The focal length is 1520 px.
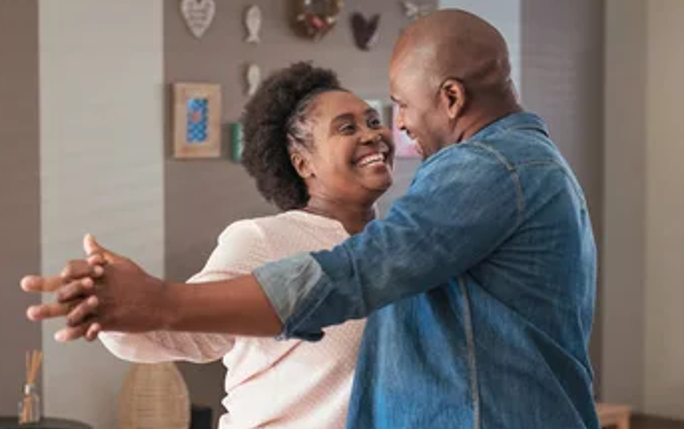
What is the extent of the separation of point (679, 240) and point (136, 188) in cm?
278

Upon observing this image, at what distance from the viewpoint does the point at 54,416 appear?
4561 mm

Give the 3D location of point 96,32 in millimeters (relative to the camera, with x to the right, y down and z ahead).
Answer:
(-738, -546, 4604)

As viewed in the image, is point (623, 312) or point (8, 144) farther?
point (623, 312)

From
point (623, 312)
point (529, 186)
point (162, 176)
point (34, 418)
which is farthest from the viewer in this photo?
point (623, 312)

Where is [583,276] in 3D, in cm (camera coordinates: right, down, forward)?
(29, 8, 184)

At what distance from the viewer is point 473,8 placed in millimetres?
5874

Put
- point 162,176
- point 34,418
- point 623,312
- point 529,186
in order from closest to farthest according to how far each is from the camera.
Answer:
point 529,186
point 34,418
point 162,176
point 623,312

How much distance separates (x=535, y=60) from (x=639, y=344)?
1.40 meters

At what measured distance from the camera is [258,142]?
2.46 metres

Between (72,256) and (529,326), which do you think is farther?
(72,256)

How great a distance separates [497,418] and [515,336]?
3.9 inches

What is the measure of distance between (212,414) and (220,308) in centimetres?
326

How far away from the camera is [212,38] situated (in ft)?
16.2

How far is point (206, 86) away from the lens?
193 inches

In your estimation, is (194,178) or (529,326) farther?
(194,178)

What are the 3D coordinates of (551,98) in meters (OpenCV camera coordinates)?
(0.86, -0.48, 6.23)

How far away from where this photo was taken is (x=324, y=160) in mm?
2367

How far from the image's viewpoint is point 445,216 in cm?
169

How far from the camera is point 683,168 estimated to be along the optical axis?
21.4ft

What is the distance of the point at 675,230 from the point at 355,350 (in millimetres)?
4661

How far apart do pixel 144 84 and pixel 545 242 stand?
3.13 m

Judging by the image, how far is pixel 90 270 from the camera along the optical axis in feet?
5.06
